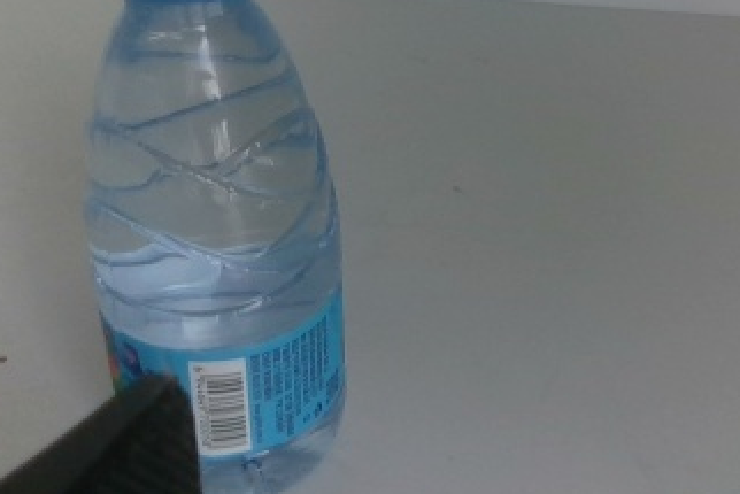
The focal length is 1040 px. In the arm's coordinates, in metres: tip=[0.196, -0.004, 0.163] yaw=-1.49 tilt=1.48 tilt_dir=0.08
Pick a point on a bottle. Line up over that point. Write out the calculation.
Bottle: pixel (210, 203)
Where the gripper would land: below the image
Offset right in the image: about -0.064 m
Offset up in the image: about 0.122 m
Image right, in the arm's axes = (cos(yaw), sin(yaw)) = (cos(-1.49), sin(-1.49)) = (0.081, -0.997)
Image up, in the arm's axes = (-sin(yaw), cos(yaw)) = (0.997, 0.081)
Move = offset right * image right + offset up * image up = -0.064 * (0.081, -0.997) + 0.122 * (0.997, 0.081) = (0.116, 0.074) m
Goal = tip + move = (0.196, -0.004) + (0.116, 0.074) = (0.312, 0.070) m
Length of the move = sqrt(0.116^2 + 0.074^2) = 0.138 m
Lined up before moving (within 0.02 m)? 0.138 >= 0.02, so no
